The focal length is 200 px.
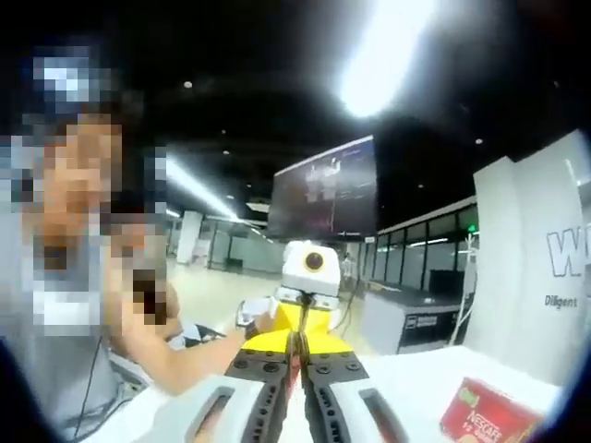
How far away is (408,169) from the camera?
228.9 cm

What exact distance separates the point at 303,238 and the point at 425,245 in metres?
3.973

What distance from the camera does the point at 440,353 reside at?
22.09 inches

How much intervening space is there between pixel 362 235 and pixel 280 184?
0.522 metres

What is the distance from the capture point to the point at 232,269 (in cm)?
483.1

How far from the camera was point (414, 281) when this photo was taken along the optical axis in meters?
3.761

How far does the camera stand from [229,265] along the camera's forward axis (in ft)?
15.876

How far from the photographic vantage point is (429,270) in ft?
10.821

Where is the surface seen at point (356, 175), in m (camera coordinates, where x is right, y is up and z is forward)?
(0.187, 0.195, 0.564)

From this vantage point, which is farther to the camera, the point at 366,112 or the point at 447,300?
the point at 447,300

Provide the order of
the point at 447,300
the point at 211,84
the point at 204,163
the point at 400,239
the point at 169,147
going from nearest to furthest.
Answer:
the point at 211,84, the point at 447,300, the point at 169,147, the point at 204,163, the point at 400,239

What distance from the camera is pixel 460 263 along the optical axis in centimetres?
250.2

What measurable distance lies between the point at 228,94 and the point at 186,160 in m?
1.867

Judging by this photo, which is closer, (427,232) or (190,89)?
(190,89)

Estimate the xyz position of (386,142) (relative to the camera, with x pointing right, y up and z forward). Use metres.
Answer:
(1.064, 1.142, 1.936)

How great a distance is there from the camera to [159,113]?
165.9cm

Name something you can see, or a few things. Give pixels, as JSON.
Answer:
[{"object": "stick", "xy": [295, 362]}]

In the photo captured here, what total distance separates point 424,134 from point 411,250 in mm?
3152
